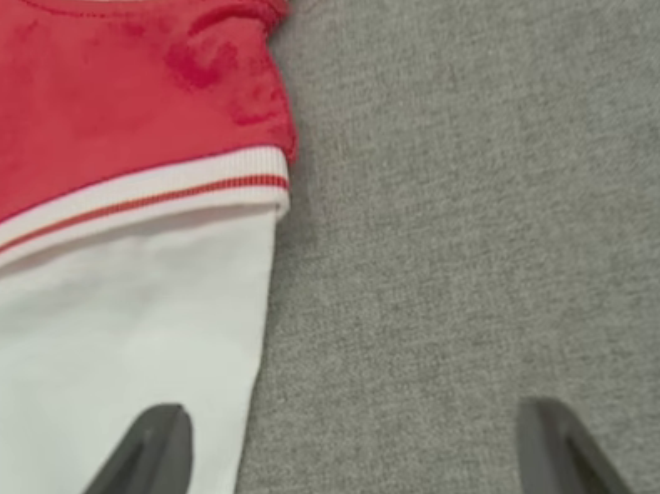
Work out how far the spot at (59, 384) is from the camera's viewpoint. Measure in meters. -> 0.163 m
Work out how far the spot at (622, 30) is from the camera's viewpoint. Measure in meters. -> 0.176 m
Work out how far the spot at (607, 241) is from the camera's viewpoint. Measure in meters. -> 0.153 m
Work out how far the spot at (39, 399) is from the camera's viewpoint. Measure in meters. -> 0.162 m
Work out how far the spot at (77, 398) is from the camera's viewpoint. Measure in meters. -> 0.162 m
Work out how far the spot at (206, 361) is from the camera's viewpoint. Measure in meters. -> 0.162 m
